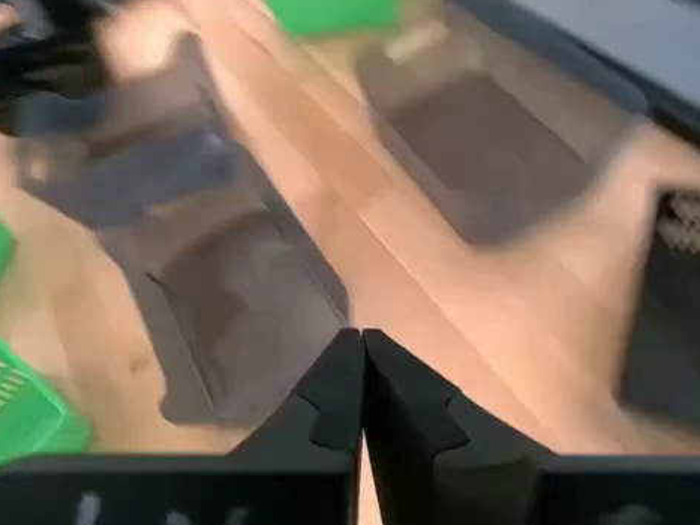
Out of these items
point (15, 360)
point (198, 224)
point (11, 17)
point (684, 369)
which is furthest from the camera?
point (11, 17)

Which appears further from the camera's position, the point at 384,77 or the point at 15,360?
the point at 384,77

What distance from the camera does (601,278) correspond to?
1.178 ft

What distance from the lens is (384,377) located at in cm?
8.3

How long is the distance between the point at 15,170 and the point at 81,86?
0.14 m

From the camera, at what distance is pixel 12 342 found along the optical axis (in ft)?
1.47

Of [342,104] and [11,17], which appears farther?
[11,17]

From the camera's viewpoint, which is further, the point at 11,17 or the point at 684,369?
the point at 11,17

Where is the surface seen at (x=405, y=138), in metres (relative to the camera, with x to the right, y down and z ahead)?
(0.052, -0.118, 0.463)

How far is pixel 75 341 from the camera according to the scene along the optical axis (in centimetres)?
43.3

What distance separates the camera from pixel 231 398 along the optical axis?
0.37 m

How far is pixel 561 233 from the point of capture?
38.4 centimetres

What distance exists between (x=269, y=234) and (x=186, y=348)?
0.12 metres

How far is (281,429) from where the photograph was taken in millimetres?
59

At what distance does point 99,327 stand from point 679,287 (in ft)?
1.55

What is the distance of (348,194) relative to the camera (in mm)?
447

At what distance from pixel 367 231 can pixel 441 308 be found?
9.6 centimetres

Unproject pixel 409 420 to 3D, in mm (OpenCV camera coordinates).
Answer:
(9, 23, 70)

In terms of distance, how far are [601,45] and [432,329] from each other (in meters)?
0.33

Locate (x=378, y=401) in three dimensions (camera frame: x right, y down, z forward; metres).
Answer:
(0.005, 0.025, 0.088)

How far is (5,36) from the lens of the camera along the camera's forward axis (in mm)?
649

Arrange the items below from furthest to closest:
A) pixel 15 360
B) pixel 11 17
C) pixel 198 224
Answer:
pixel 11 17 > pixel 198 224 > pixel 15 360

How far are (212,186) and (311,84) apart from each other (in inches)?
6.37
